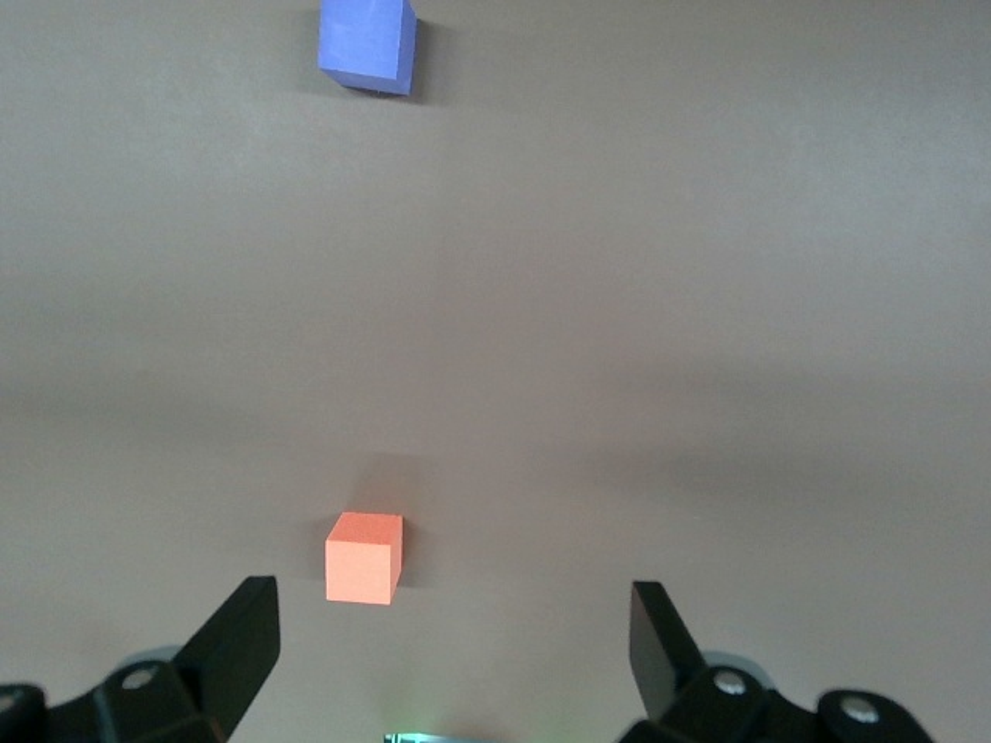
Report fingertip-to-blue block near (366, 34) range. In m, please.
0.420m
How far from the camera would you say the orange block near (363, 548) is? In m, please.
0.546m
In the left-right direction, how far is the orange block near (363, 548) from the fingers? In m, please.
0.110m left
